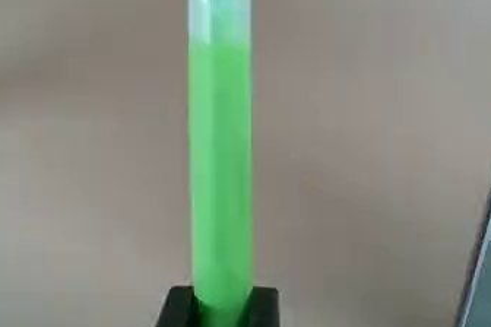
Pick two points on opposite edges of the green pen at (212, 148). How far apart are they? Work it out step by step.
Physical size ≈ 1.5 cm
Edge pixels: (190, 149), (250, 148)
Size in the image = √((250 - 190)² + (149 - 148)²) = 60 px
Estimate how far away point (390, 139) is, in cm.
50.8
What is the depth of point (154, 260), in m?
0.509
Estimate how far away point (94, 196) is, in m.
0.522
